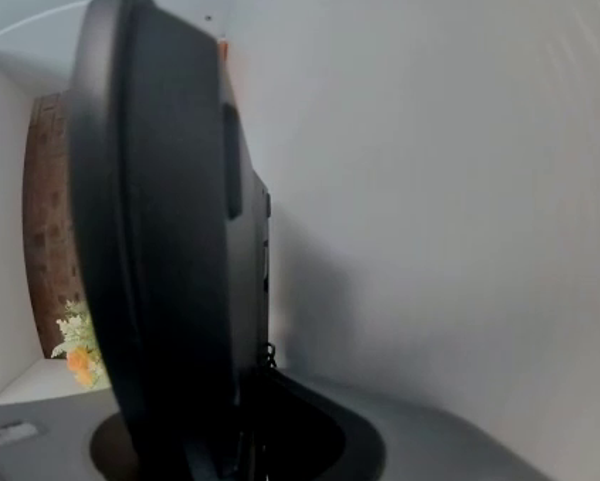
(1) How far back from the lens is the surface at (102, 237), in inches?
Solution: 1.2 inches
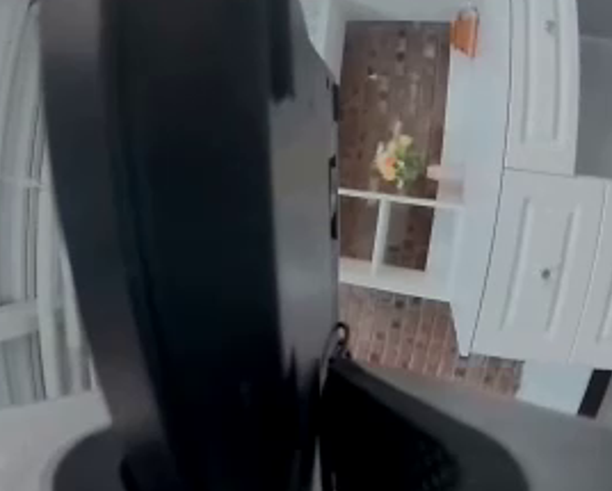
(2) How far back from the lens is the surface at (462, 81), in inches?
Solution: 43.5 inches
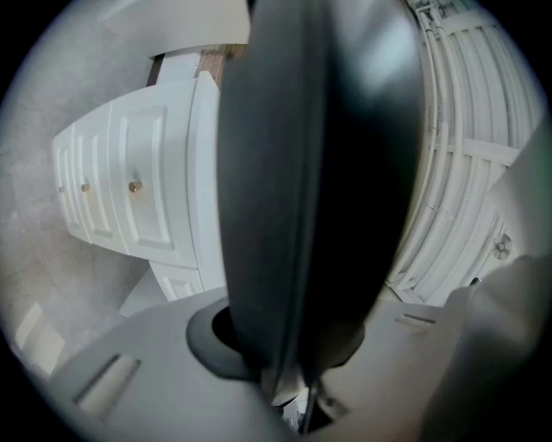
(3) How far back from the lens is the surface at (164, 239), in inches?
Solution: 8.8 inches
